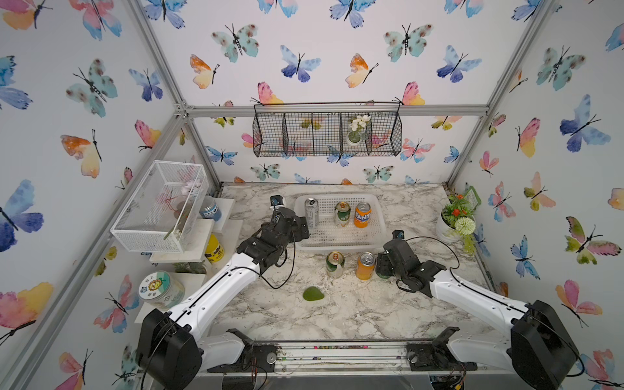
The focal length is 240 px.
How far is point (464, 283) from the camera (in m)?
0.54
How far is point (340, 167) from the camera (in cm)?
118.1
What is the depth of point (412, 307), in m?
0.86
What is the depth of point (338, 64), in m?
0.86
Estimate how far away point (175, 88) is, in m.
0.88
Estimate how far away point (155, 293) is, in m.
0.64
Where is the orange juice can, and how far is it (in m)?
(366, 263), 0.844 m
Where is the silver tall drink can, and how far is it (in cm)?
(311, 204), 95.9 cm
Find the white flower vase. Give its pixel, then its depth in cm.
(359, 122), 90.0 cm
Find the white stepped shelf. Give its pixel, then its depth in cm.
(209, 241), 77.4 cm
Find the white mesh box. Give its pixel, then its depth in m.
(164, 208), 0.754 m
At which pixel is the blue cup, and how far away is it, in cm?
(209, 208), 83.4 cm
